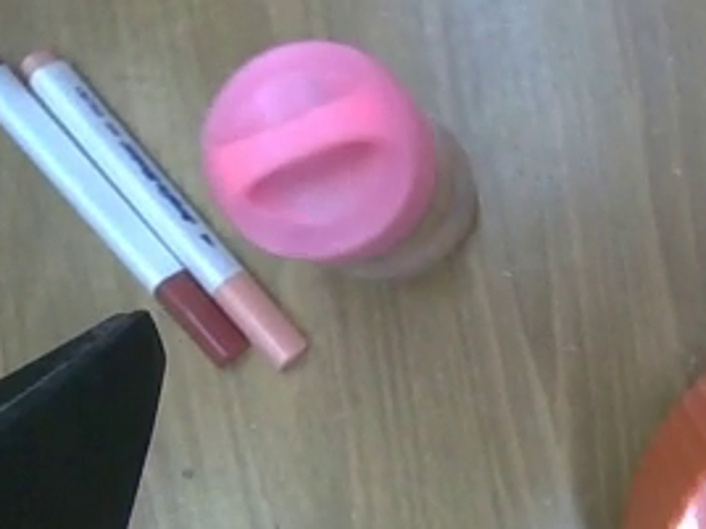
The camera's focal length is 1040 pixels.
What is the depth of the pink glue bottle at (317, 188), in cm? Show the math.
Actual span: about 3.9 cm
Edges: (261, 245), (410, 96)
Span in the image = sqrt((410 - 261)^2 + (245 - 96)^2) = 211 px
Depth = focal length * actual span / span in the image = 1040 * 3.9 / 211 = 19.2 cm
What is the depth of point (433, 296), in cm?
31.4
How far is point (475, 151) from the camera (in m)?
0.32
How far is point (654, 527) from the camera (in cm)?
22.6
